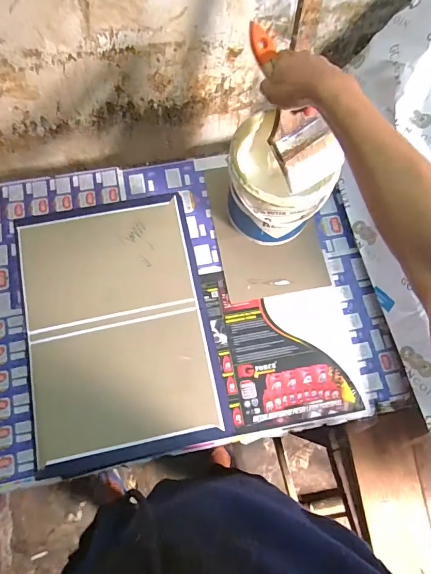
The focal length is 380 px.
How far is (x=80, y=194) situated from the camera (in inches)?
31.53

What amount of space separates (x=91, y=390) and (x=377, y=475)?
2.030ft

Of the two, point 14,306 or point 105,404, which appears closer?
point 105,404

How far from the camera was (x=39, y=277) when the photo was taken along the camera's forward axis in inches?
25.07

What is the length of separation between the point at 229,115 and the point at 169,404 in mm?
652

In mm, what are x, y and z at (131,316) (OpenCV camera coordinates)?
(-144, 50, 651)

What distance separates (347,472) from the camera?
2.669 ft

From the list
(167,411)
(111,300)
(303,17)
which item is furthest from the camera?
(111,300)

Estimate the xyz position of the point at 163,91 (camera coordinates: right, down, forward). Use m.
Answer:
(-0.106, -0.397, 0.766)

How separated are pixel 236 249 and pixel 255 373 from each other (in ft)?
0.821

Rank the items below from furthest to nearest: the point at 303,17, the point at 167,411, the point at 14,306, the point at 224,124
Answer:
1. the point at 224,124
2. the point at 14,306
3. the point at 167,411
4. the point at 303,17

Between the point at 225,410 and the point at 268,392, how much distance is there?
0.349ft

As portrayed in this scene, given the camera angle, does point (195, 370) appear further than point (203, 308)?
No

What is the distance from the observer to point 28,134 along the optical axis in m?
0.793

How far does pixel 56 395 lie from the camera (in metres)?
0.603

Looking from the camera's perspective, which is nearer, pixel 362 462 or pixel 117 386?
pixel 117 386

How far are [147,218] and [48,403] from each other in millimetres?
347

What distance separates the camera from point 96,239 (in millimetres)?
655

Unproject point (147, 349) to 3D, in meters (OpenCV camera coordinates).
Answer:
(-0.112, 0.102, 0.623)

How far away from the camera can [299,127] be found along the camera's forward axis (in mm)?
520

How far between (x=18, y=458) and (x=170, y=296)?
15.14 inches

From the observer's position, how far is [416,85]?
0.641 metres

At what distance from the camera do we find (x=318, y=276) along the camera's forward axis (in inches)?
30.12
